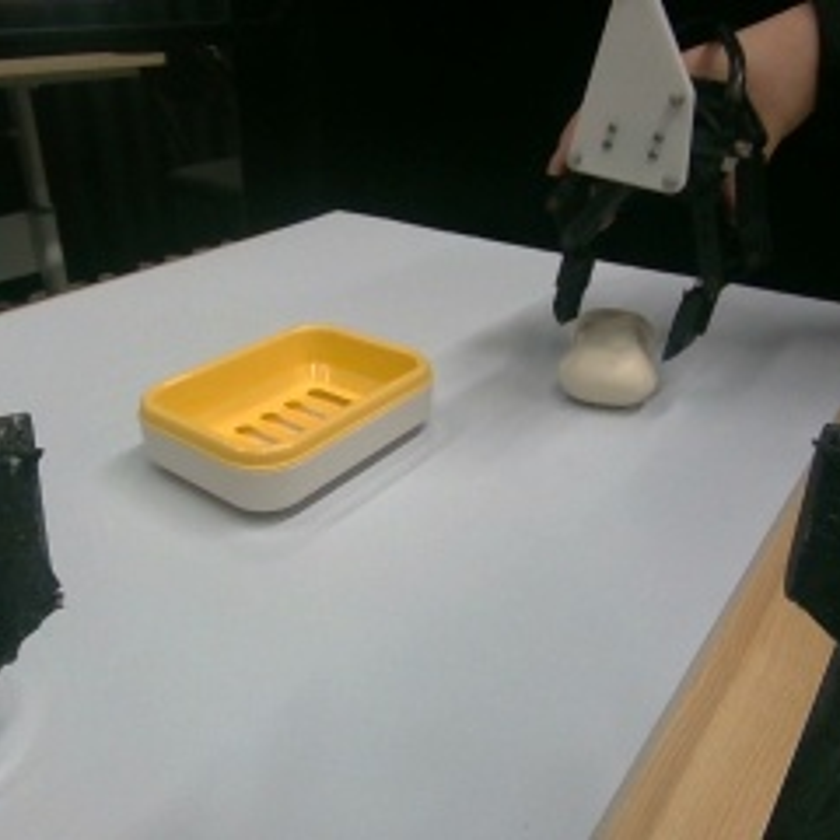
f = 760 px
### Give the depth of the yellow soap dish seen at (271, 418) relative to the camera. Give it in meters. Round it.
Around 0.39 m.

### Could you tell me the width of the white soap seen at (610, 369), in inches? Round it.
I'd put it at 2 in.

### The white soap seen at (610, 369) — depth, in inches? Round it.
Depth: 16 in.

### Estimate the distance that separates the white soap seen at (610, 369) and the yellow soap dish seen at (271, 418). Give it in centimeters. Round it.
~18 cm

